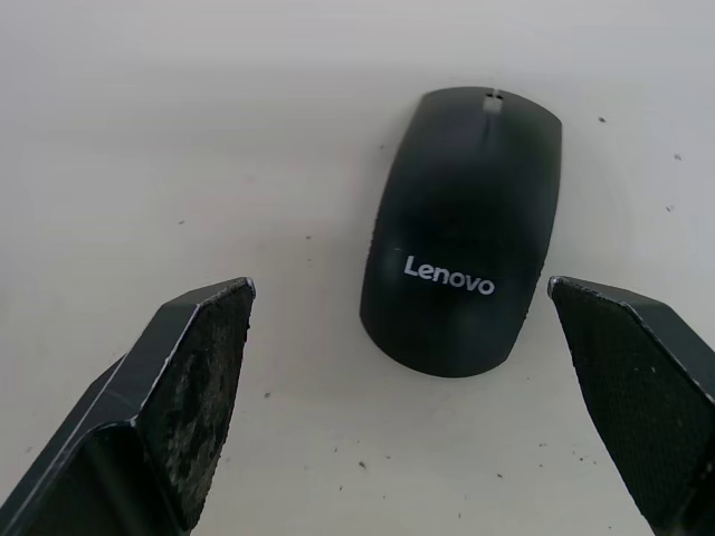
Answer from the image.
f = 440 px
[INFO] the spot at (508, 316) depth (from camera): 13.1 cm
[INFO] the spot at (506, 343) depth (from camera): 13.3 cm
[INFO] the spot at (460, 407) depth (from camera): 13.0 cm
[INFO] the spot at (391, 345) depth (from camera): 13.7 cm
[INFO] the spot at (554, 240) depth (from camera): 15.3 cm
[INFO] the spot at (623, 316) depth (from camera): 7.3 cm
